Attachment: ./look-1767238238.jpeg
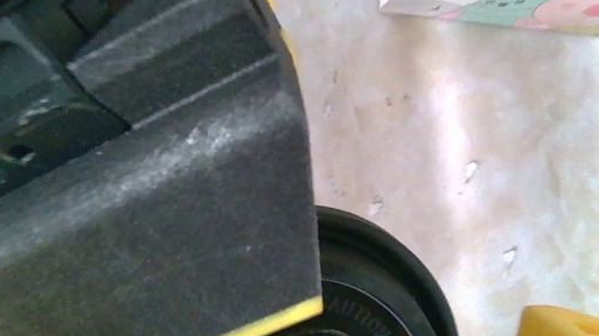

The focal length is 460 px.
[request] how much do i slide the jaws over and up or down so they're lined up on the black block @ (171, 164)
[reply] Left 0.6 inches / up 2.0 inches
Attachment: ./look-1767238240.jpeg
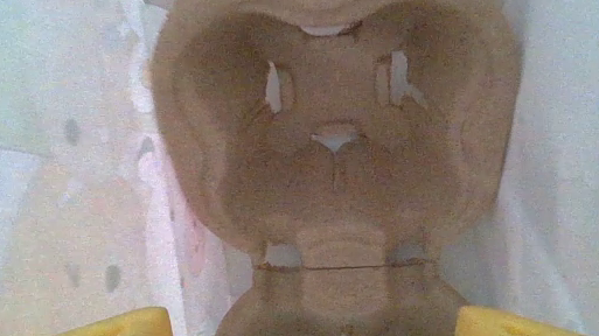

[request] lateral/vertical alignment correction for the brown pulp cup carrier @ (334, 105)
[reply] Right 0.4 inches / up 0.5 inches
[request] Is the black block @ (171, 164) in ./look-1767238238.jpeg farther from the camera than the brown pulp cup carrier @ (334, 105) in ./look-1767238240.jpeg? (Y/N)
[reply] N
